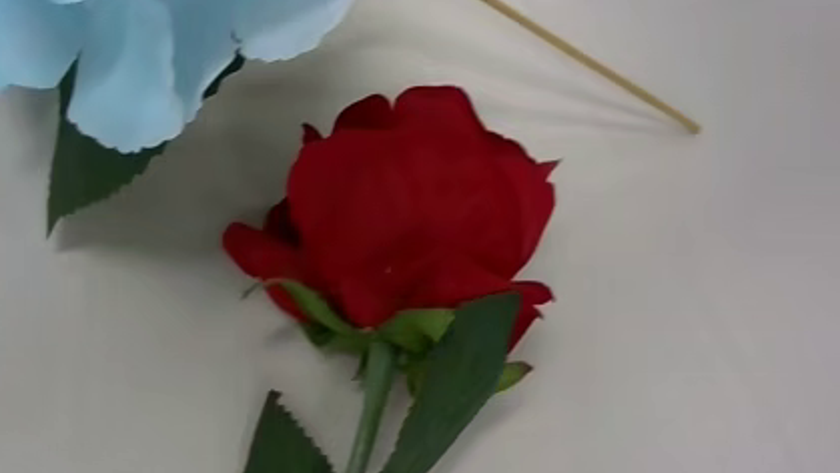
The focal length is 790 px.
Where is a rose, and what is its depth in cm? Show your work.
Position in the image: (411, 209)
Opposite edges: (303, 141), (497, 293)
Apparent size = sqrt((497 - 303)^2 + (293 - 141)^2) = 246 px
Real size ≈ 6.2 cm
Distance = focal length * real size / apparent size = 790 * 6.2 / 246 = 19.9 cm
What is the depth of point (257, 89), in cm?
25.4
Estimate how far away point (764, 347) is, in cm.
30.3
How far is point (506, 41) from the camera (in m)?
0.292
